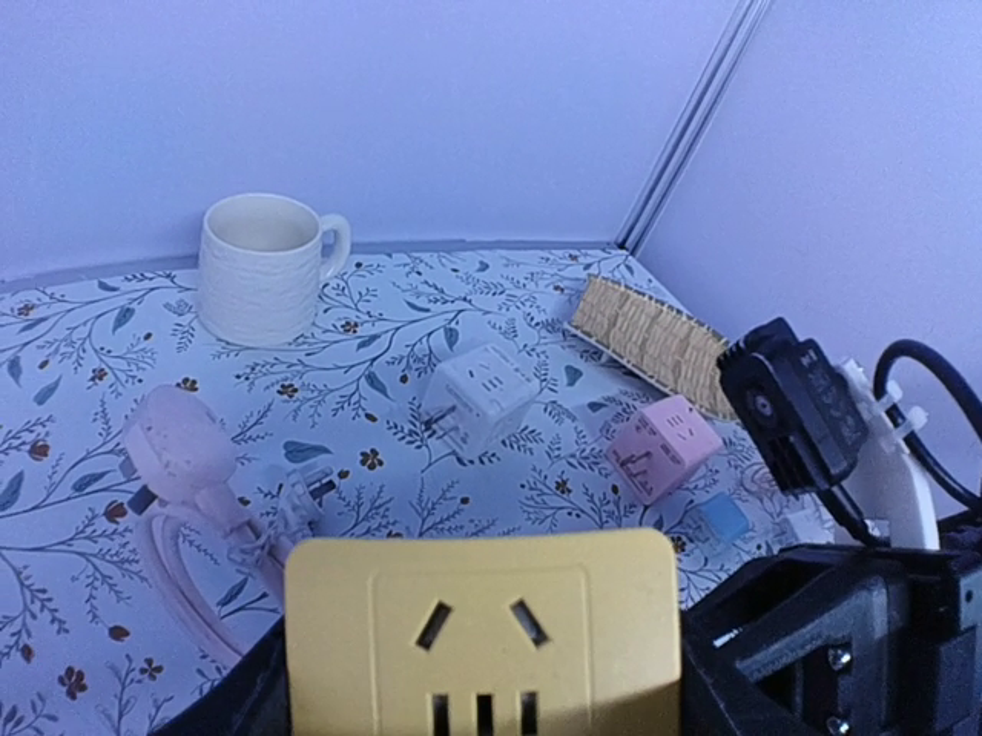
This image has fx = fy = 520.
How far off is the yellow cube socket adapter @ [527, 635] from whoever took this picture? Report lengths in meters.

About 0.068 meters

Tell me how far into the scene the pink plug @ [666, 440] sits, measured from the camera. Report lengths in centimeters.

About 36.9 centimeters

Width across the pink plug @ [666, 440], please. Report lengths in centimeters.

About 7.8 centimeters

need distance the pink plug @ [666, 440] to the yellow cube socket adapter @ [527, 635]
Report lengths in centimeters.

About 32.8 centimeters

